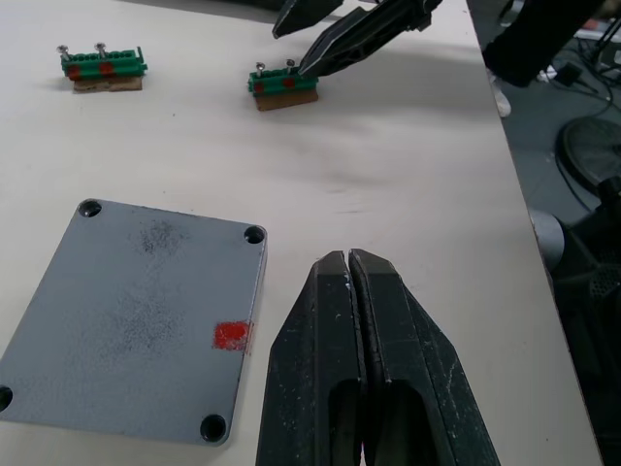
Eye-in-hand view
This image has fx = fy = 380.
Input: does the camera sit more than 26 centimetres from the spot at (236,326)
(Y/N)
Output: N
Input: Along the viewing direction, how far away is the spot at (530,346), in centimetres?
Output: 20.1 centimetres.
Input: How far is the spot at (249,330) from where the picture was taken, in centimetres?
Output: I'd say 13.2 centimetres.
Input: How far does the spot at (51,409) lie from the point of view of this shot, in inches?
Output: It's roughly 4.4 inches from the lens.
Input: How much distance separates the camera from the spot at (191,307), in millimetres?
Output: That's 132 millimetres.
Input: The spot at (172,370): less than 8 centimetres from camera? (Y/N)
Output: N
